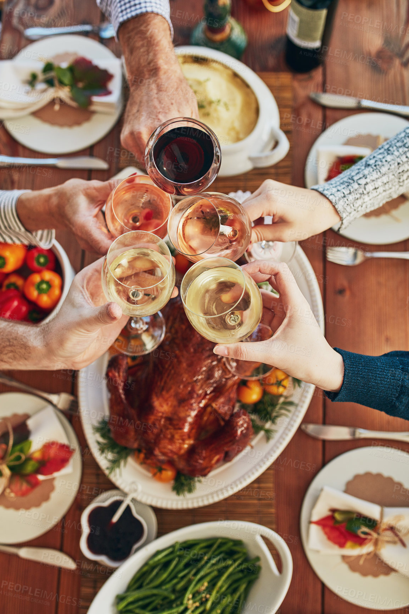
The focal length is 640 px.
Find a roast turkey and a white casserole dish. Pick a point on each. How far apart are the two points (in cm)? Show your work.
Roast turkey: pixel (178, 401), depth ≈ 99.9 cm
White casserole dish: pixel (262, 128), depth ≈ 108.4 cm
Offset across the image ≈ 47.0 cm
Depth offset = 108.4 − 99.9 = 8.5 cm
Distance = √(offset across the image² + depth offset²) = √(47.0² + 8.5²) = 47.8 cm
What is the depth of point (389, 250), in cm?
111.5
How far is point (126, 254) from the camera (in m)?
0.841
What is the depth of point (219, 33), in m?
1.142
